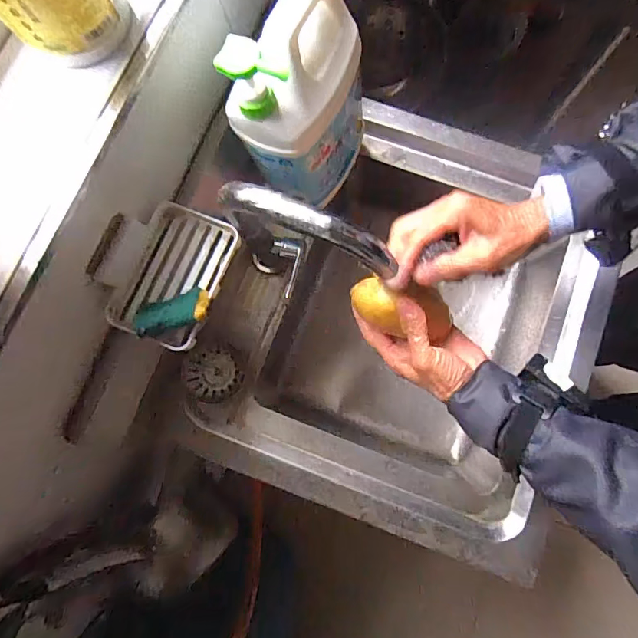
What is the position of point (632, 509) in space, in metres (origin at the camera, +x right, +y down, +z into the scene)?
(0.229, 0.138, 0.323)

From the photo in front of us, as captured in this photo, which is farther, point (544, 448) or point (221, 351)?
point (221, 351)

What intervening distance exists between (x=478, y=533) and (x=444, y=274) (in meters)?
0.31

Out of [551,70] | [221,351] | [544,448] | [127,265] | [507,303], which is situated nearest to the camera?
[544,448]

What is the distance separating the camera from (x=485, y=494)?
527 millimetres

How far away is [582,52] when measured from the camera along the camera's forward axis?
747mm

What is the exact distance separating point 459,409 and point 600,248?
0.21 meters

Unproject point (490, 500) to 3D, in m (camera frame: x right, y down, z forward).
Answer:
(0.201, 0.210, 0.526)

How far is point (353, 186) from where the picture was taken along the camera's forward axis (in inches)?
28.55

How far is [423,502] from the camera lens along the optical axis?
20.59 inches

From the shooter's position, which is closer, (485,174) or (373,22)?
(485,174)

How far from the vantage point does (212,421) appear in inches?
21.95

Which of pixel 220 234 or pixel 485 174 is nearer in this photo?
pixel 220 234

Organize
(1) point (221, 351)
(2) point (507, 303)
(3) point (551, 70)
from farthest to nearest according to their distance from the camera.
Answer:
(3) point (551, 70)
(2) point (507, 303)
(1) point (221, 351)

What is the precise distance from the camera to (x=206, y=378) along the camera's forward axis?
1.799 feet

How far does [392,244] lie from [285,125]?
0.463 feet

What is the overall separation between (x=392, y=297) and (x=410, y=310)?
2.1cm

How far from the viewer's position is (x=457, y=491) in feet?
1.74

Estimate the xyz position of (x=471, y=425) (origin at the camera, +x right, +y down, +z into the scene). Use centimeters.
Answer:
(14.1, 9.6, 40.9)

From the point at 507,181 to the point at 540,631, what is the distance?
156.8 centimetres

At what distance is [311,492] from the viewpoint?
533mm

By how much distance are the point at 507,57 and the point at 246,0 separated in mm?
552

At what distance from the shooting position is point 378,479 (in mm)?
531
